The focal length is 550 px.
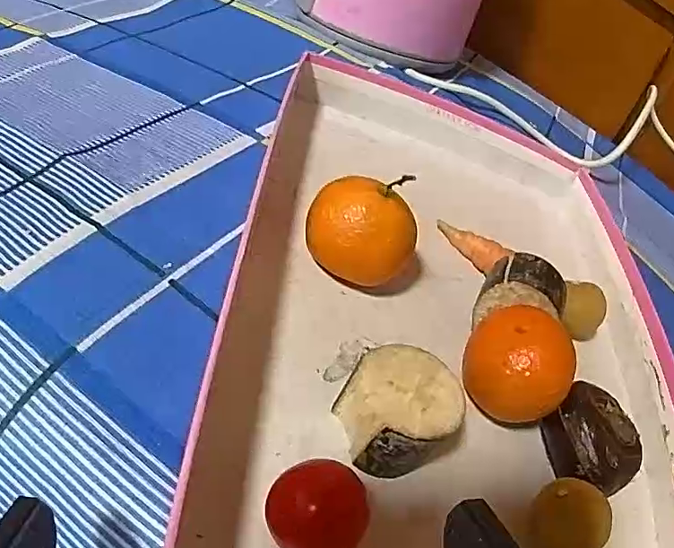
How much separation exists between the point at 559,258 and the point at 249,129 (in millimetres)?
176

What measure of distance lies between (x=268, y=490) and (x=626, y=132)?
1.798ft

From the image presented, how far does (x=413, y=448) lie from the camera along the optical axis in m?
0.140

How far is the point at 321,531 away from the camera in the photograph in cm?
11.6

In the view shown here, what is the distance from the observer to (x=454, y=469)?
0.163 metres

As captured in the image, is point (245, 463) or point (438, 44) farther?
point (438, 44)

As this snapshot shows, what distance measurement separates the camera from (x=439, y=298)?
22.0cm

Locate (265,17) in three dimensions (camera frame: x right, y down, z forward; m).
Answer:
(-0.048, -0.202, 0.398)

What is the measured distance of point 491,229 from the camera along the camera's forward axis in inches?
10.85

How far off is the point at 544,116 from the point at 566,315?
30.5 cm

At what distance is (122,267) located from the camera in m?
0.175

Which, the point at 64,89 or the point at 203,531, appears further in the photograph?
the point at 64,89

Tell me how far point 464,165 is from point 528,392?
0.180m

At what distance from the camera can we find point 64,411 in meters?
0.134

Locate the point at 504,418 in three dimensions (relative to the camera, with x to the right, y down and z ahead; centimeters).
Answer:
(5.7, 4.6, 17.3)

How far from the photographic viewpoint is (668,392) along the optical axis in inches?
8.02

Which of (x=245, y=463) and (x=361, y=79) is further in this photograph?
(x=361, y=79)

